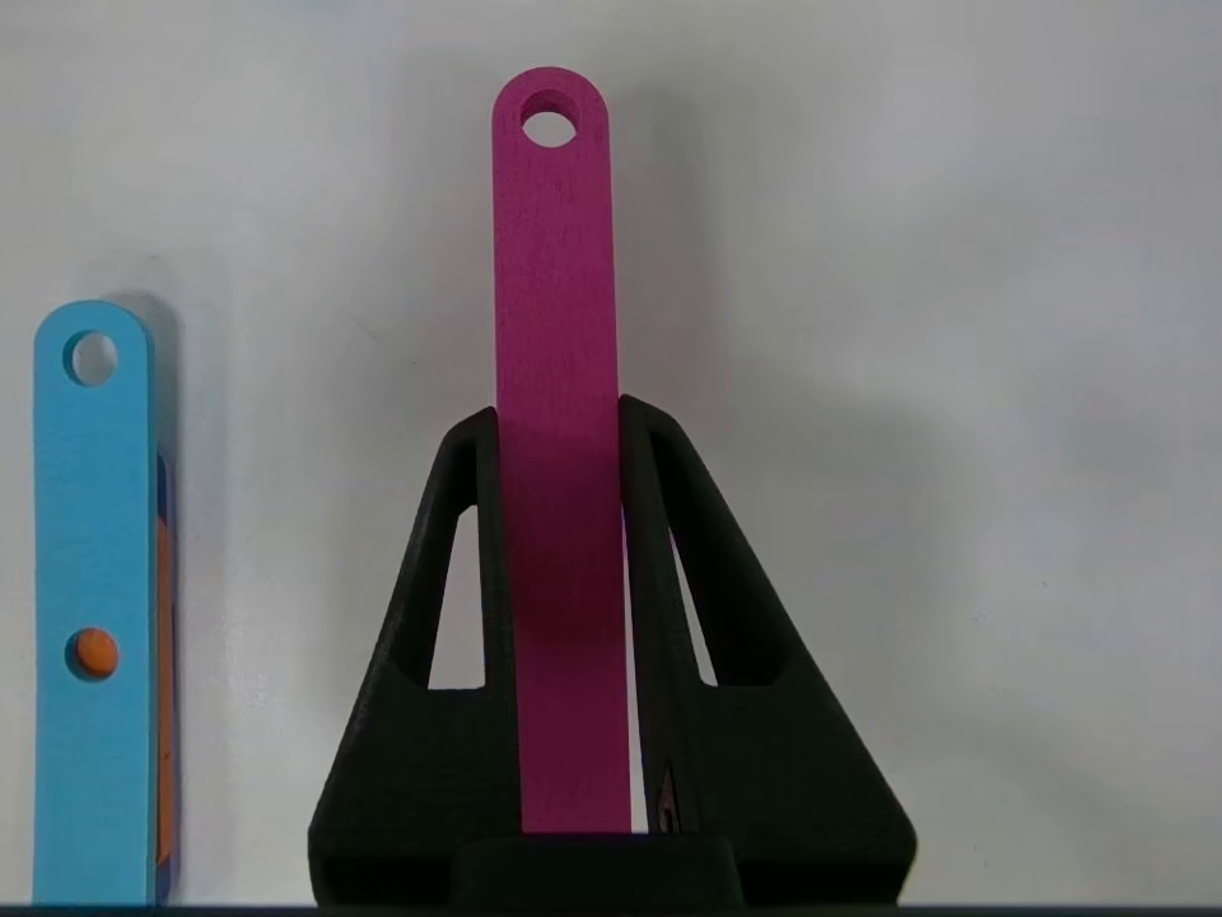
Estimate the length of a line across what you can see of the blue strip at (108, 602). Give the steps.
Real size ≈ 2.0 cm
Edges: (35, 602), (154, 603)
Size in the image = √((154 − 35)² + (603 − 602)²) = 119 px
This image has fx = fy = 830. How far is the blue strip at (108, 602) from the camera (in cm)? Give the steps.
Depth = focal length × real size ÷ size in the image = 830 × 2.0 ÷ 119 = 13.9 cm
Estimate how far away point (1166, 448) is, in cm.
14.1
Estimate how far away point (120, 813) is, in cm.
13.9
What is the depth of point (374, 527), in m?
0.15
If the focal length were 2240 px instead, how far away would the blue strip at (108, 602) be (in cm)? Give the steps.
Depth = focal length × real size ÷ size in the image = 2240 × 2.0 ÷ 119 = 37.6 cm
